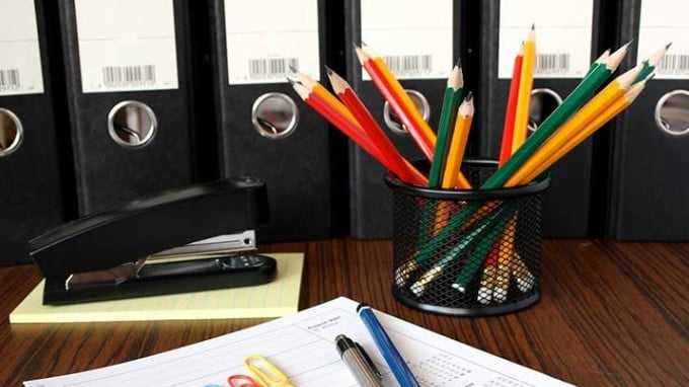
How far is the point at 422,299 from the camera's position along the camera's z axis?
555mm

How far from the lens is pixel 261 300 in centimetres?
57

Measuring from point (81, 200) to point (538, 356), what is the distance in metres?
0.40

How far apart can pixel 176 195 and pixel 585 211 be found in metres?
0.36

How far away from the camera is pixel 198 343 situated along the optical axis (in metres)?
0.49

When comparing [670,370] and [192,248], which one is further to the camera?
[192,248]

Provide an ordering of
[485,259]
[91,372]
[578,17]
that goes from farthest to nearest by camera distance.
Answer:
[578,17] → [485,259] → [91,372]

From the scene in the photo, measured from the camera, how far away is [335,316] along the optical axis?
528 millimetres

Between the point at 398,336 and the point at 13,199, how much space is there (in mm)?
354

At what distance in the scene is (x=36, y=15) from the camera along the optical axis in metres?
0.63

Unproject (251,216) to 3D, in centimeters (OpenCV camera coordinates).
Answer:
(-7, 2, 59)

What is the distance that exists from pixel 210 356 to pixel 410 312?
0.15 metres

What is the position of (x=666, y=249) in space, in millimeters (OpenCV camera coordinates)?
(279, 49, 678)

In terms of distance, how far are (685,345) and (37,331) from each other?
0.43 metres

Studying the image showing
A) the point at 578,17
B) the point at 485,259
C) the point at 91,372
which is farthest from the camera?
the point at 578,17

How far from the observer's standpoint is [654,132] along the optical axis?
67 cm

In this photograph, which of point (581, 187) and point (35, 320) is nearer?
point (35, 320)

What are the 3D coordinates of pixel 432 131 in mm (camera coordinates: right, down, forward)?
(68, -48, 605)

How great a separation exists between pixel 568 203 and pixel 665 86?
0.13 meters

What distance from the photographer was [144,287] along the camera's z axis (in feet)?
1.89

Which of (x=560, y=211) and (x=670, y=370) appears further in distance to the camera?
(x=560, y=211)

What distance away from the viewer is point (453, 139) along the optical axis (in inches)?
21.0

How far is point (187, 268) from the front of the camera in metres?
0.60
